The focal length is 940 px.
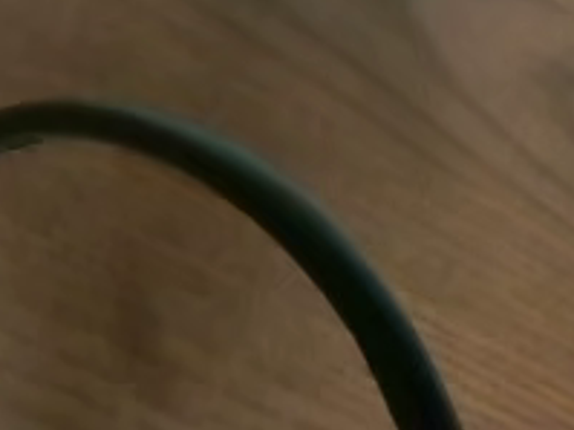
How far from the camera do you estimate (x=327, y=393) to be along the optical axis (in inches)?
12.77

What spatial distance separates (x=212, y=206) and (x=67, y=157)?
0.153 feet

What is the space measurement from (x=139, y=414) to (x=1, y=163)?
0.087 meters

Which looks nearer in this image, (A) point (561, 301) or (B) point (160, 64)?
(B) point (160, 64)

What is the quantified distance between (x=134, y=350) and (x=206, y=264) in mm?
35

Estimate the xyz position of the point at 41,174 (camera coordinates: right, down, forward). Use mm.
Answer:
(-73, -13, 313)

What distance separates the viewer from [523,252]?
359 millimetres

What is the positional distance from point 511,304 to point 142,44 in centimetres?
16.2

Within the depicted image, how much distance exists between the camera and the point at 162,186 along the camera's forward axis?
32.3 centimetres

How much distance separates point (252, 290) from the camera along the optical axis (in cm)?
32.5

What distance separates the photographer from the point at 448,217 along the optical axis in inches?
13.87

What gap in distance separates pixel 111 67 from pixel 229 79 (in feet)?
0.126

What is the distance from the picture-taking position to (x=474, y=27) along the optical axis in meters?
0.373

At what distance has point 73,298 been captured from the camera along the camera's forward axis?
1.011 ft

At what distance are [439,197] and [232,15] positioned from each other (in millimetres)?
100

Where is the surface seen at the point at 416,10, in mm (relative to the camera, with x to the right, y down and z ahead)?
(51, -81, 367)

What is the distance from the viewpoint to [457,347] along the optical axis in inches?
13.46

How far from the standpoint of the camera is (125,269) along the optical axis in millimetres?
315

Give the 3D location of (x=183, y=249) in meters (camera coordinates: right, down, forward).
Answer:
(-0.031, 0.011, 0.321)
